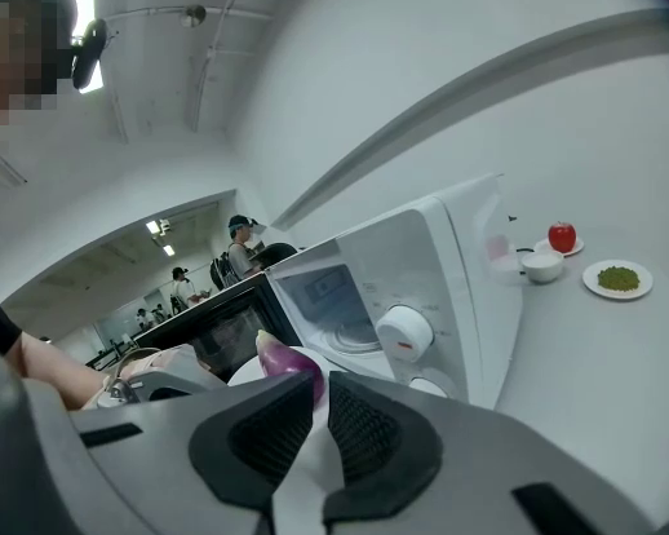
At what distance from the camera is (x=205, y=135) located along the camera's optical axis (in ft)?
7.159

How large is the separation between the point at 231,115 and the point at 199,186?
1.069 meters

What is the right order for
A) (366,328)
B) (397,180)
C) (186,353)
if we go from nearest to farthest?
(186,353) → (366,328) → (397,180)

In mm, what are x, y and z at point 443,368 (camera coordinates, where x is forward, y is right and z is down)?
(129, 85, 77)

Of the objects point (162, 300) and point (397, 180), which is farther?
point (162, 300)

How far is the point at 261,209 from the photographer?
255.5cm

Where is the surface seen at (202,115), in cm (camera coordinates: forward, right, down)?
(189.3, -171.0, -203.9)

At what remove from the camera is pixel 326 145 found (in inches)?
54.61

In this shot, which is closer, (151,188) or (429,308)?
(429,308)

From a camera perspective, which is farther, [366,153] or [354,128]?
[366,153]

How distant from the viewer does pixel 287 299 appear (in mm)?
467

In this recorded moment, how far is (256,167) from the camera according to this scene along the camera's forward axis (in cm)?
219.2

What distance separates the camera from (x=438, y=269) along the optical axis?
10.4cm

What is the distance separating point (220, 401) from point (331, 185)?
184.5 centimetres

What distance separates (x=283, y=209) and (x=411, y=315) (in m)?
2.279

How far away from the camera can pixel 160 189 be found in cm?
180.3

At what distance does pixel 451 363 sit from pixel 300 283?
0.423 m

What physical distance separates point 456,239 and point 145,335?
1.853 feet

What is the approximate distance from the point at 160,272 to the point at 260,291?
554.3 centimetres

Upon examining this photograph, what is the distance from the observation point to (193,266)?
14.686ft

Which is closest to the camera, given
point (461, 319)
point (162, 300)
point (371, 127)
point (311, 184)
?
point (461, 319)

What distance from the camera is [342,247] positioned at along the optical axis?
15.8cm

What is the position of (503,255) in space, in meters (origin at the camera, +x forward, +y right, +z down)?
(0.189, 0.196, -0.016)
